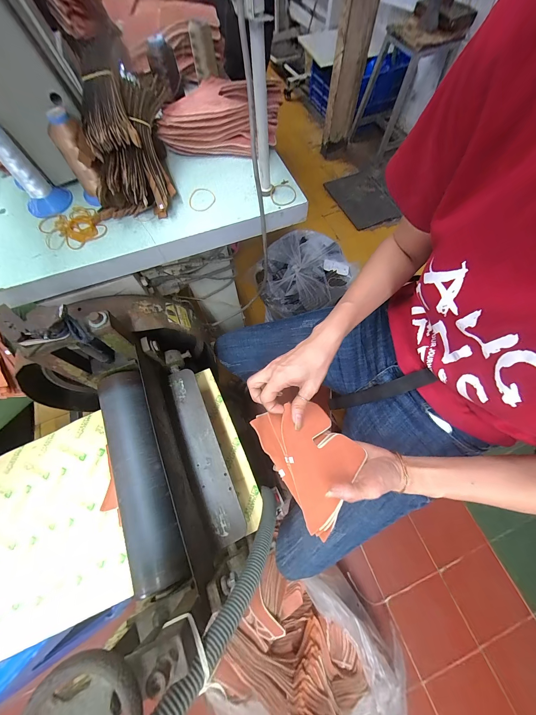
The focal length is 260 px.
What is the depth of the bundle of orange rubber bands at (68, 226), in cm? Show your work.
Opposite edges: (48, 246), (103, 223)
Real size ~ 9.8 cm
Size in the image = sqrt((103 - 48)**2 + (246 - 223)**2) = 60 px
Distance from the camera = focal length * real size / size in the image = 260 * 9.8 / 60 = 42.5 cm
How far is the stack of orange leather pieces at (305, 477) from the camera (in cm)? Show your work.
Opposite edges: (257, 415), (326, 540)
Real size ~ 18.6 cm
Size in the image = sqrt((326 - 257)**2 + (540 - 415)**2) = 143 px
Distance from the camera = focal length * real size / size in the image = 260 * 18.6 / 143 = 33.8 cm
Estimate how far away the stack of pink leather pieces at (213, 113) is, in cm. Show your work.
Opposite edges: (158, 120), (278, 120)
Real size ~ 22.3 cm
Size in the image = 278 - 158 = 120 px
Distance from the camera = focal length * real size / size in the image = 260 * 22.3 / 120 = 48.3 cm
